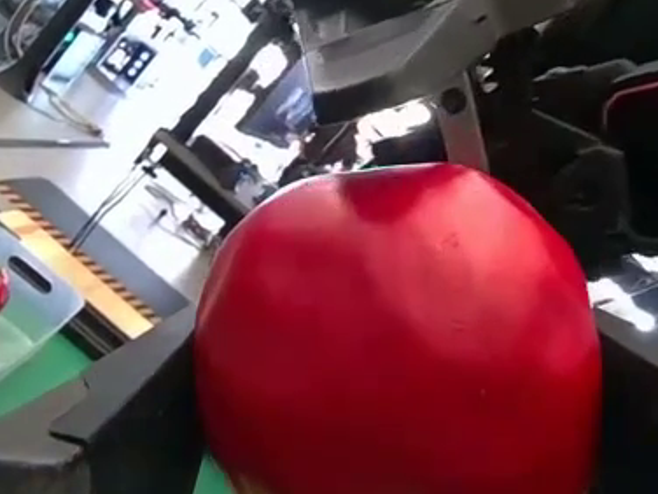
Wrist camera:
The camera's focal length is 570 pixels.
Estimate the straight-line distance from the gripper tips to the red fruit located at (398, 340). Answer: It measures 3.6 cm.
